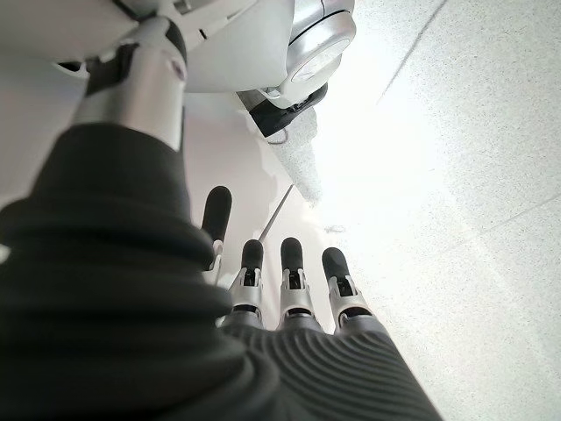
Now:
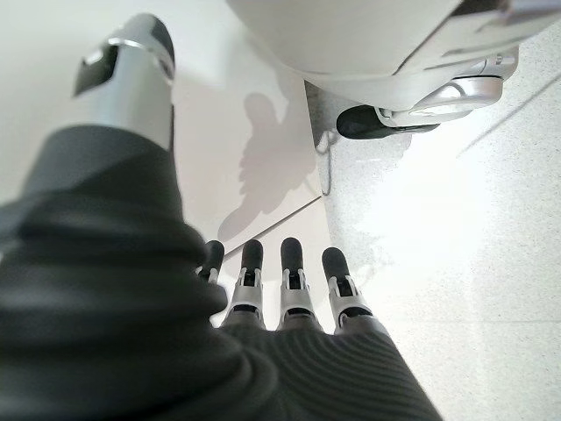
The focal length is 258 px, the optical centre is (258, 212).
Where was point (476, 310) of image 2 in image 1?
[470, 226]
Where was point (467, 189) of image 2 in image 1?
[415, 123]
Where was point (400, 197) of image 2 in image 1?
[361, 155]
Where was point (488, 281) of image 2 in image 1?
[468, 195]
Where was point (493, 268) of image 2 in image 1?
[468, 183]
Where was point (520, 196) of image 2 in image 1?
[462, 110]
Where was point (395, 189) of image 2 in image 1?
[354, 150]
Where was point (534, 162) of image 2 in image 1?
[461, 76]
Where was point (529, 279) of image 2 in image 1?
[501, 179]
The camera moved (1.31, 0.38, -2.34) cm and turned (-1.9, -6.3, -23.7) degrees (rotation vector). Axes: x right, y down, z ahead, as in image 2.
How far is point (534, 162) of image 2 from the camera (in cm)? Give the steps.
Same point in image 1: (461, 76)
Lens distortion: too large to triangulate
Depth ≈ 45.9 cm
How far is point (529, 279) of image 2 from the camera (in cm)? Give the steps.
Same point in image 1: (501, 179)
Lens distortion: too large to triangulate
Depth ≈ 47.5 cm
